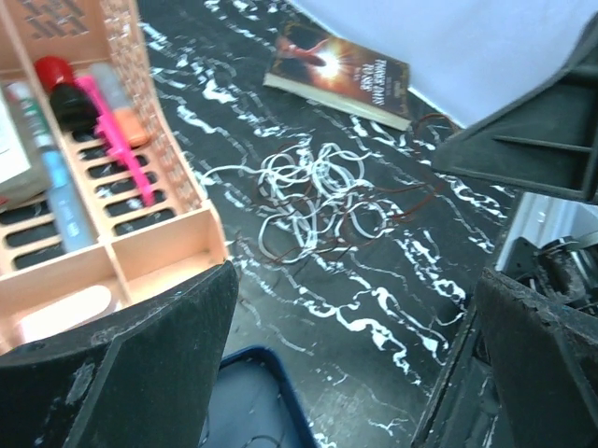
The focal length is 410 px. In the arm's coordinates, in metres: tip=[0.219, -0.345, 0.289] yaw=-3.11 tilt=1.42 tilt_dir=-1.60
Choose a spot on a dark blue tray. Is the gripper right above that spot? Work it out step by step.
Dark blue tray: at (254, 419)
Where the gripper would land: (250, 388)
Error right in the picture ≈ 0.007 m
Error up in the picture ≈ -0.025 m
Picture right, in the arm's axes = (cos(yaw), sin(yaw)) = (cos(-3.11), sin(-3.11)) = (-1.000, -0.032)
Picture up, in the arm's axes = (-sin(yaw), cos(yaw)) = (0.032, -1.000)
Move = error right × picture right + error up × picture up = 0.007 × (-1.000, -0.032) + (-0.025) × (0.032, -1.000) = (-0.008, 0.025) m
New position = tip + move = (0.219, -0.345) + (-0.008, 0.025) = (0.211, -0.320) m
Distance to move = √((-0.008)² + 0.025²) = 0.026 m
Lined up (within 0.02 m)? 0.026 ≥ 0.02, so no
